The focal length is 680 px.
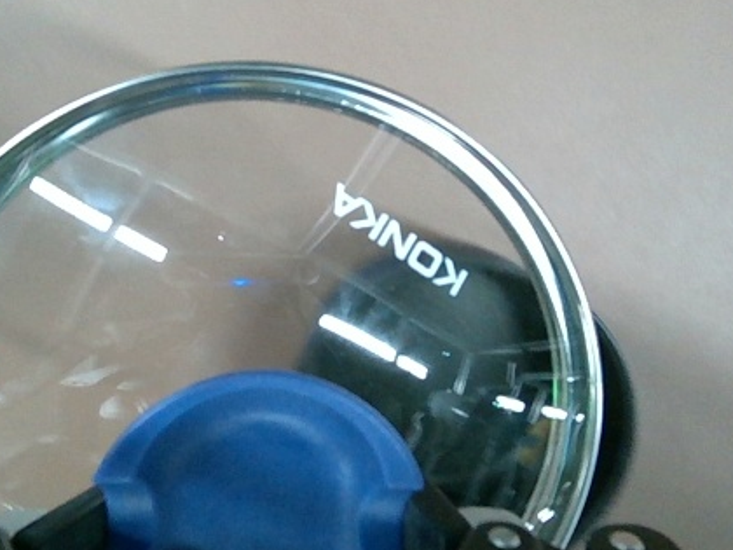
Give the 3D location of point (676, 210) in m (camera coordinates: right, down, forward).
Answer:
(0.178, -0.038, 0.400)

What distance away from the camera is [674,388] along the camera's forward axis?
16.73 inches

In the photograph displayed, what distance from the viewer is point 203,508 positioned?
131 millimetres

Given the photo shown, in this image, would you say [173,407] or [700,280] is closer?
[173,407]

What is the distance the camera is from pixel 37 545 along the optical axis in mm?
108

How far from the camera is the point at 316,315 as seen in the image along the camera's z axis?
10.80 inches

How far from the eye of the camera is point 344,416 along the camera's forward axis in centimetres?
13.8

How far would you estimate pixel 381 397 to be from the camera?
262 mm

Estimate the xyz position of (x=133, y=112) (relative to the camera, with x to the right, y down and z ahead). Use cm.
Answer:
(-8.3, -5.8, 23.3)

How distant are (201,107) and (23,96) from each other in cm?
10.8

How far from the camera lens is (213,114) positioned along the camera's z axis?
357 mm

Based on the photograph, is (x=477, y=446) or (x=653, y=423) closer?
(x=477, y=446)

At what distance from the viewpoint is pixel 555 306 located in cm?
18.6

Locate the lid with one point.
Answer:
(191, 281)

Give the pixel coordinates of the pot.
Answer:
[613,400]

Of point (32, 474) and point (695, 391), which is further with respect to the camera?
point (695, 391)

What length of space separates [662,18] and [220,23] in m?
0.244

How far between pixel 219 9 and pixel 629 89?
0.765 feet

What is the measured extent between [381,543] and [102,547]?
0.051 metres
